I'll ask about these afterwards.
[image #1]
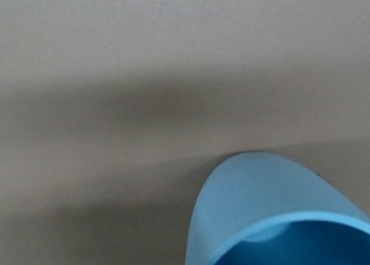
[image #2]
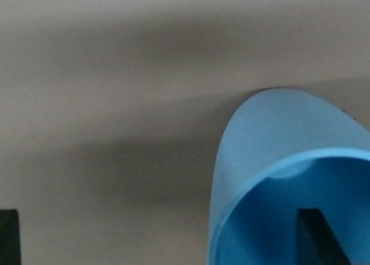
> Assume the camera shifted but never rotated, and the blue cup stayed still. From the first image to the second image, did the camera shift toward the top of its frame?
no
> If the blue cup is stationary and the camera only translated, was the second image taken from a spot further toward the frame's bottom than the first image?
yes
